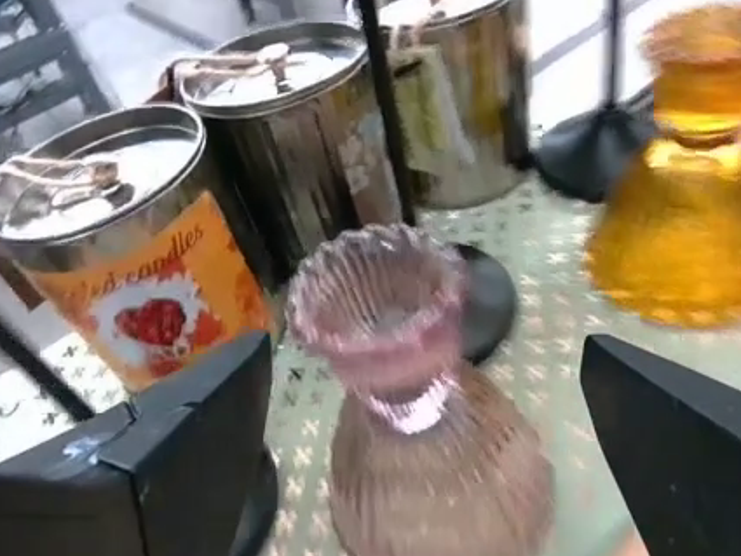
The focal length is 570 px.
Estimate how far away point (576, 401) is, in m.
0.20
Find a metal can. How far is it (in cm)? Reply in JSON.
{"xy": [114, 213], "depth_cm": 16.7}
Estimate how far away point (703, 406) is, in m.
0.07
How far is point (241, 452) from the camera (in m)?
0.09
